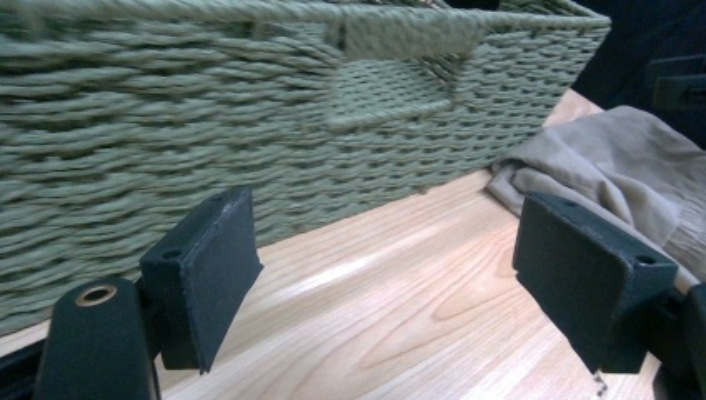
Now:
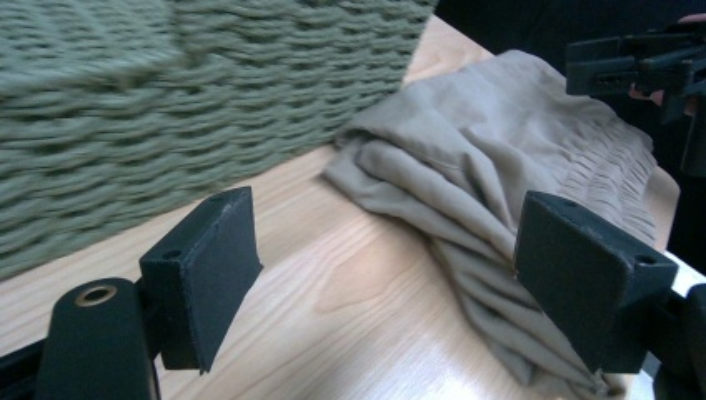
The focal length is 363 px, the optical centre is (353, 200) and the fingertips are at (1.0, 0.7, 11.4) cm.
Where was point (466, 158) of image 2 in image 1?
[602, 185]
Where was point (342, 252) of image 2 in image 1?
[506, 242]
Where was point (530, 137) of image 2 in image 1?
[646, 177]
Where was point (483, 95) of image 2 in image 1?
[602, 142]
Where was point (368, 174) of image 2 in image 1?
[520, 191]
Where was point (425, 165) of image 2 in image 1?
[568, 188]
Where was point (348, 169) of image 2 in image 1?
[506, 186]
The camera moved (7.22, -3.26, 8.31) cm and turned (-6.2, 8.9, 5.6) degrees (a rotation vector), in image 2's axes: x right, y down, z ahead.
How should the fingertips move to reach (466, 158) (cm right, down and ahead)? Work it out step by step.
Same point in image 1: (602, 185)
Lens distortion: small
Without the rotation = (602, 185) rotated by (6.2, -8.9, -5.6) degrees = (525, 128)
Parallax in x = 525 − 466 = 59 px
Pixels from centre = 525 − 353 = 172 px
Depth = (focal length × move right − pixels from centre × move ahead) / parallax = (363 × 7.22 − 172 × 8.31) / 59 = (2620.86 − 1429.32) / 59 = 1191.54 / 59 = 20.2 cm
Right of the camera = (x − centre x) × depth / focal length = (466 − 353) × 20.2 / 363 = 6.3 cm
Down from the camera = (y − centre y) × depth / focal length = (158 − 200) × 20.2 / 363 = -2.3 cm
From the fingertips = (right, down, depth) − fingertips = (6.3, -2.3, 20.2) − (1.0, 0.7, 11.4) = (5.3, -3.0, 8.8) cm
Between the fingers? no
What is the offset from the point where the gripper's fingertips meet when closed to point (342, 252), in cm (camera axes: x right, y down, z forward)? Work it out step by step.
Same point in image 1: (506, 242)
Lens distortion: small
Without the rotation = (506, 242) rotated by (6.2, -8.9, -5.6) degrees = (444, 190)
Parallax in x = 444 − 342 = 102 px
Pixels from centre = 444 − 353 = 91 px
Depth = (focal length × move right − pixels from centre × move ahead) / parallax = (363 × 7.22 − 91 × 8.31) / 102 = (2620.86 − 756.21) / 102 = 1864.65 / 102 = 18.3 cm
Right of the camera = (x − centre x) × depth / focal length = (342 − 353) × 18.3 / 363 = -0.6 cm
Down from the camera = (y − centre y) × depth / focal length = (252 − 200) × 18.3 / 363 = 2.6 cm
From the fingertips = (right, down, depth) − fingertips = (-0.6, 2.6, 18.3) − (1.0, 0.7, 11.4) = (-1.6, 1.9, 6.9) cm
Between the fingers? no
